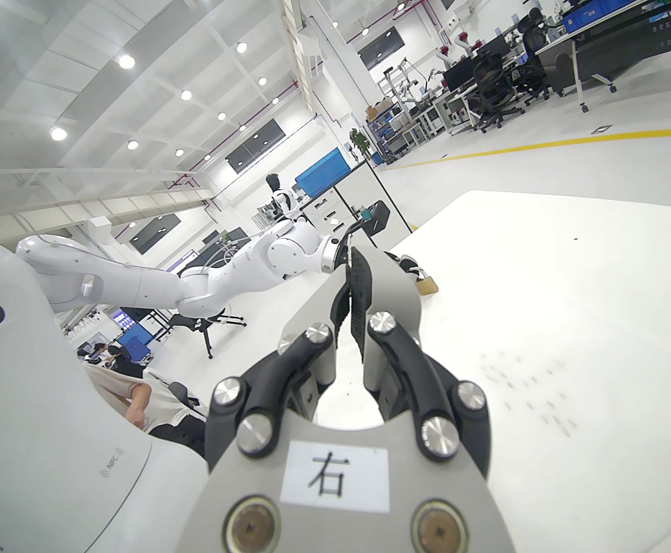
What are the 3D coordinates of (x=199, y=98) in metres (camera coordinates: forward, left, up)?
(4.233, 2.529, 3.008)

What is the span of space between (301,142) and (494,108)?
4.053 meters

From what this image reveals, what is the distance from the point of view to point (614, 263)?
0.920 feet

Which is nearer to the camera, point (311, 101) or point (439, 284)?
point (439, 284)

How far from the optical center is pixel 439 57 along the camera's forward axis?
501.0 centimetres

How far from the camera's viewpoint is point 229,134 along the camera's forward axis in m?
5.737

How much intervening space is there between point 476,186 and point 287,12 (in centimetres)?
381.5

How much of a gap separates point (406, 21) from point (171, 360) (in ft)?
28.720

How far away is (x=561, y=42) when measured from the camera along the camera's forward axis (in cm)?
210.2

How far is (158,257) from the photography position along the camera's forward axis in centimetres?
569.6

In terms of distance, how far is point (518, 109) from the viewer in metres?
3.409

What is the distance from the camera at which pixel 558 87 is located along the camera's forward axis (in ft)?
9.116

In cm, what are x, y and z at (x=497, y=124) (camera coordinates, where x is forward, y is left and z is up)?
(369.9, -238.6, 215.9)

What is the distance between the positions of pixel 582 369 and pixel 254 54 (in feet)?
19.107

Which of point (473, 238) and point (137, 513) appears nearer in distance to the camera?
point (137, 513)

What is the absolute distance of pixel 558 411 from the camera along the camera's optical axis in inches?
8.44

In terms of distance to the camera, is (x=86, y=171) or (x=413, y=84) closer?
(x=86, y=171)

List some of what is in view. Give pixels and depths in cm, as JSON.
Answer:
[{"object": "padlock", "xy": [428, 286], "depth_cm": 47.0}]
